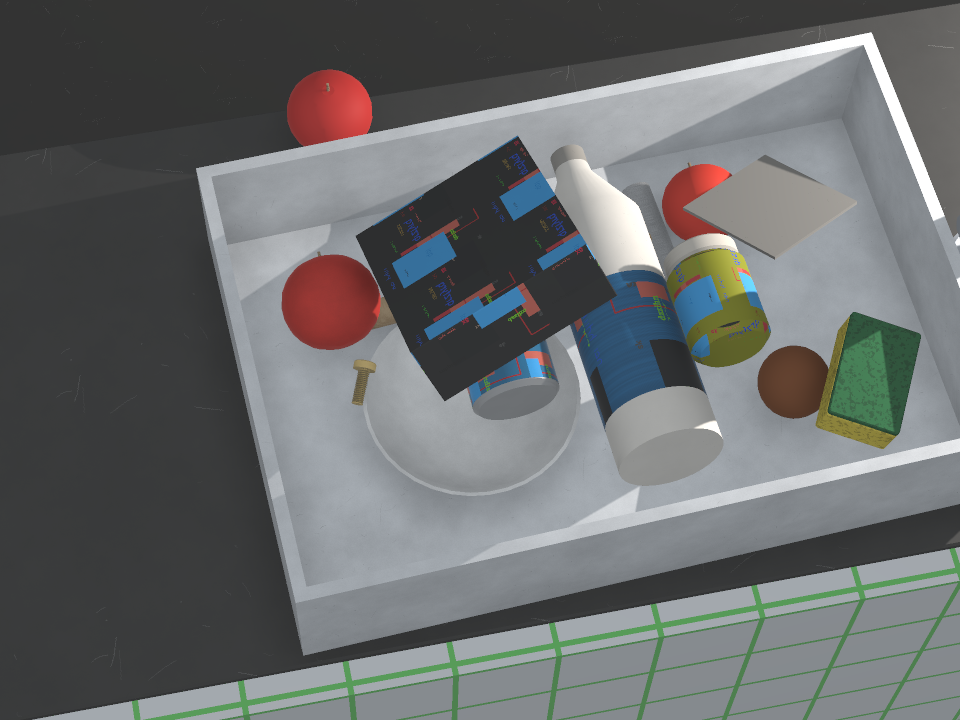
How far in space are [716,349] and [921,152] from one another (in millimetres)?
364

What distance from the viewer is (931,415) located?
1935 millimetres

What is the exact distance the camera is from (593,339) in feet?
6.047

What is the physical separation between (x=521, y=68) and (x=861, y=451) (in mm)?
870

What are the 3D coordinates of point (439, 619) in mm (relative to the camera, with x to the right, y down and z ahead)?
(-33, 211, 1833)

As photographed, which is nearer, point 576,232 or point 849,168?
point 576,232

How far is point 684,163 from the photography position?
2.044m

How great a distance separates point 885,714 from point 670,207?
590 mm

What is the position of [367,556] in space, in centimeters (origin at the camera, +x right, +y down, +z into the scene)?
(-9.3, 16.3, 186.5)

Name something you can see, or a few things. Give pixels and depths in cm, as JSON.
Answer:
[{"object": "jar", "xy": [715, 300], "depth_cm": 181.6}, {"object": "bolt", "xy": [362, 379], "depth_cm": 188.1}]

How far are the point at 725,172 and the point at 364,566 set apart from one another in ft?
1.536

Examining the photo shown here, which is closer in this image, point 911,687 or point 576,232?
point 911,687

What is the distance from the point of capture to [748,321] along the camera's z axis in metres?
1.808

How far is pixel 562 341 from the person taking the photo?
1.960 m

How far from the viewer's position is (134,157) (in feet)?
6.688

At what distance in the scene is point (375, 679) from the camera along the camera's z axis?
4.144 ft

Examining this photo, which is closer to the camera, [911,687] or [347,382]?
[911,687]

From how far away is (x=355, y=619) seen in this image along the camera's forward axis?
1785 mm
